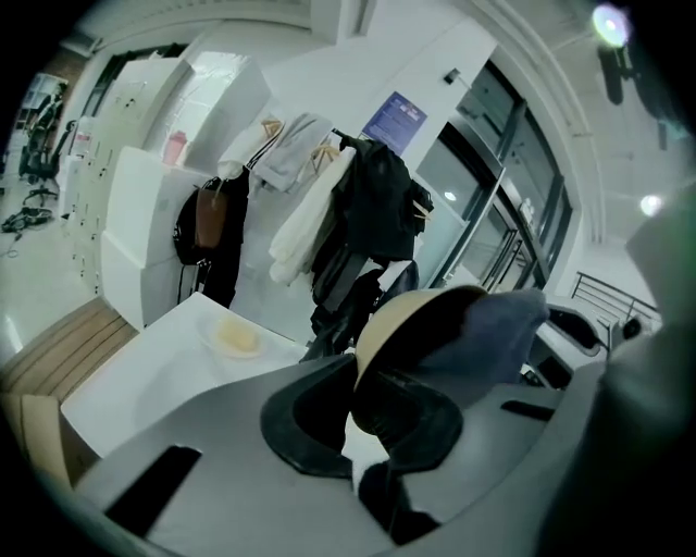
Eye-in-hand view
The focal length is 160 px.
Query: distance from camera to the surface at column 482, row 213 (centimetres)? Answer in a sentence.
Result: The distance from the camera to the surface at column 482, row 213 is 140 centimetres.
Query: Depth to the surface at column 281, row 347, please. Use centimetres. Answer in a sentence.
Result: Relative to the camera, the surface at column 281, row 347 sits at a depth of 38 centimetres.
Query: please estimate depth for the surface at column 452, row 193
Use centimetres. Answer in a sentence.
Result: The surface at column 452, row 193 sits 147 centimetres from the camera.
